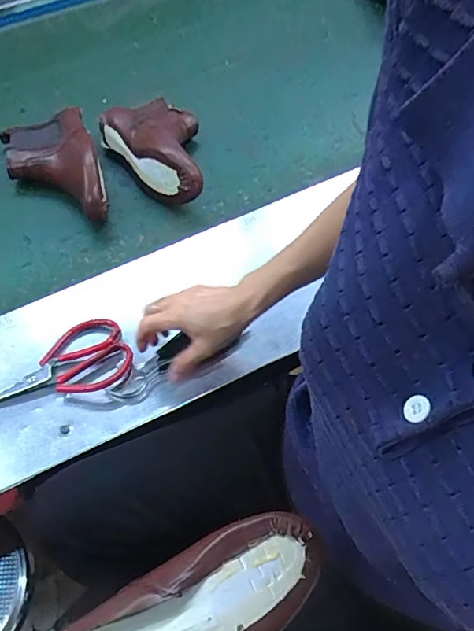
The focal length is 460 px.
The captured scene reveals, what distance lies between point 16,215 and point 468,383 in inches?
28.28

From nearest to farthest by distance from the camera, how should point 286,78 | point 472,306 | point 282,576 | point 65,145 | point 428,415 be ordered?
1. point 472,306
2. point 428,415
3. point 282,576
4. point 65,145
5. point 286,78

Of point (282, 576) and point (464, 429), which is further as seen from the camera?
point (282, 576)

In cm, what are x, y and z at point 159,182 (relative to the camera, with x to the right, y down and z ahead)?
(-12.5, -19.6, 74.4)

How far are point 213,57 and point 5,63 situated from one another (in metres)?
0.399

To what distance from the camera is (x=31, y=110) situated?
0.909m

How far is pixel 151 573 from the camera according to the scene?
336 mm

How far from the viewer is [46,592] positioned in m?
0.993

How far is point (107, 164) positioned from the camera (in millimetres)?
808

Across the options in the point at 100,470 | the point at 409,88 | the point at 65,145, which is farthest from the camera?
the point at 65,145

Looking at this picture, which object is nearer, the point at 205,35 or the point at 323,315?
the point at 323,315

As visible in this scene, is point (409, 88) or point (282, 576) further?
point (282, 576)

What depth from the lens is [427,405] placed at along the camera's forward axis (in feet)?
0.714

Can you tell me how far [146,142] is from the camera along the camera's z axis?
74.3 cm

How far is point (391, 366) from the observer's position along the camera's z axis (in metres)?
0.229

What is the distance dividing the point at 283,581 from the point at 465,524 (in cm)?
18.8

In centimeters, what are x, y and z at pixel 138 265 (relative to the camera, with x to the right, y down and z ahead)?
(-14.2, -6.4, 65.6)

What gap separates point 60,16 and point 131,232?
0.609 metres

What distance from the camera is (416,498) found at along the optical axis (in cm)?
21.5

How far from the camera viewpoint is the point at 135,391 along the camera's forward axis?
541mm

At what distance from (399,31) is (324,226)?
259mm

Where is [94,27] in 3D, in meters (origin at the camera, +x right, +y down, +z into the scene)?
(-0.301, -0.575, 1.025)

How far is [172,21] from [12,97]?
1.158 feet
